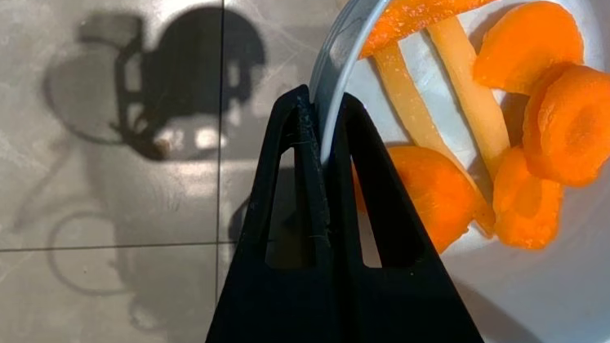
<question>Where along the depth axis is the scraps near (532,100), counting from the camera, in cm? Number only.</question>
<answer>14.7</answer>
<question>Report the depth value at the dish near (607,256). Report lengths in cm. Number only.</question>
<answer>15.8</answer>
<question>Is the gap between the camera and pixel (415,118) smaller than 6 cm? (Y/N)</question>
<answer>N</answer>
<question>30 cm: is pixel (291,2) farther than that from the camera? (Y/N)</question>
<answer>Y</answer>
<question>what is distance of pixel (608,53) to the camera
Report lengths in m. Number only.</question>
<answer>0.153</answer>
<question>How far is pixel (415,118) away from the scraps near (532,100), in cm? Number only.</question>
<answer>3.2</answer>
